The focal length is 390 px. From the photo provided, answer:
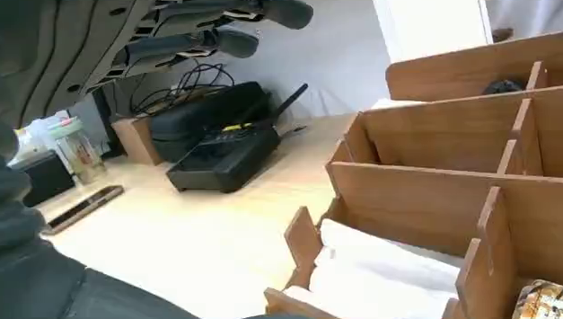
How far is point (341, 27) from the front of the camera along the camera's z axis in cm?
65.5

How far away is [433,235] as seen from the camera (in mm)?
200

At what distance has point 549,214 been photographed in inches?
5.81

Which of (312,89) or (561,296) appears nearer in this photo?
(561,296)

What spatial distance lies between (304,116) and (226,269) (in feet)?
1.592

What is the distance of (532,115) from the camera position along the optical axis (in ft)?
0.579

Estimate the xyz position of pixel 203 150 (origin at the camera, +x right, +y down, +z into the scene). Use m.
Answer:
(-0.135, -0.016, 0.686)

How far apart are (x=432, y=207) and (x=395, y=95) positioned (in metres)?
0.098

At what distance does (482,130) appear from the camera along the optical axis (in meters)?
0.200

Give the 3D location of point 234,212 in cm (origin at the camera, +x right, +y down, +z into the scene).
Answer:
(-5.9, 6.8, 50.1)

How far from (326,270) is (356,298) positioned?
3.0 centimetres

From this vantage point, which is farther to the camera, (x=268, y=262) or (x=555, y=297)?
(x=268, y=262)

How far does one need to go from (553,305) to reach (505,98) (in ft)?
0.312

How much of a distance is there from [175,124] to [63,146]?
0.459 m

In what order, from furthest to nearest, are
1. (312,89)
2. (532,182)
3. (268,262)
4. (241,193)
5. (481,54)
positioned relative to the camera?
(312,89) → (241,193) → (268,262) → (481,54) → (532,182)

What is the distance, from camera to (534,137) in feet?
0.588

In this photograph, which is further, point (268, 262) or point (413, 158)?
point (268, 262)

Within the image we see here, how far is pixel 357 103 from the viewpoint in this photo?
70.7 cm

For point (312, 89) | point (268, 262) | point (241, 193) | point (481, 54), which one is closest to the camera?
point (481, 54)

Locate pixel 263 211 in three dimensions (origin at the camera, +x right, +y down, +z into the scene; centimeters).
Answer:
(-2.1, 6.3, 47.2)

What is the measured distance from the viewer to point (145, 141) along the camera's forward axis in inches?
37.24

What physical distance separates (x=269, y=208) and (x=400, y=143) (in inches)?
10.26

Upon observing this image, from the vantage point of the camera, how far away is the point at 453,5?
0.436m
